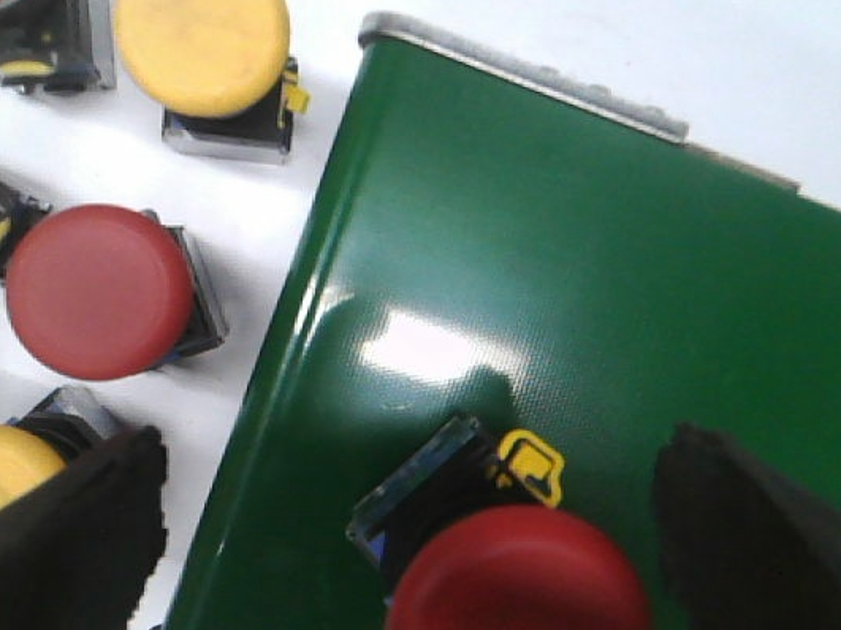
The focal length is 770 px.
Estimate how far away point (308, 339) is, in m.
0.179
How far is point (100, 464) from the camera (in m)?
0.097
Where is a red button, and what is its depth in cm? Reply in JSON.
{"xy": [518, 619], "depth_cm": 11.0}
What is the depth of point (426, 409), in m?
0.182
